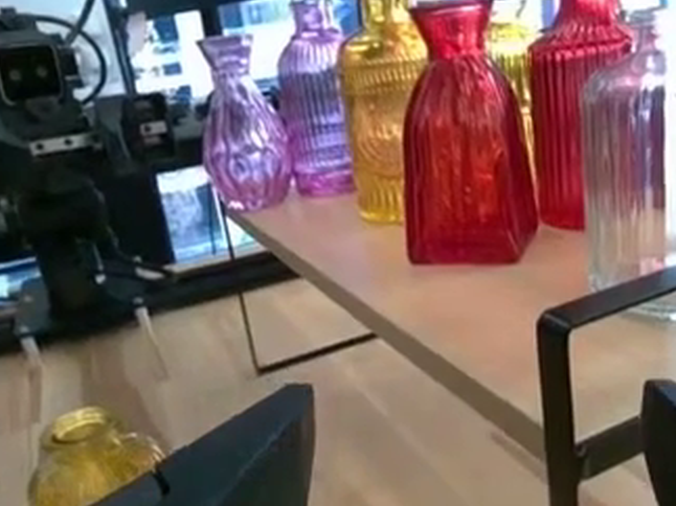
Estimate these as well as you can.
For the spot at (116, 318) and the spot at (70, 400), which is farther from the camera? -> spot at (116, 318)
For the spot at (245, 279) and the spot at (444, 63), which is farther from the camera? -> spot at (245, 279)
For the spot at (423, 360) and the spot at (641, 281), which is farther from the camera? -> spot at (423, 360)
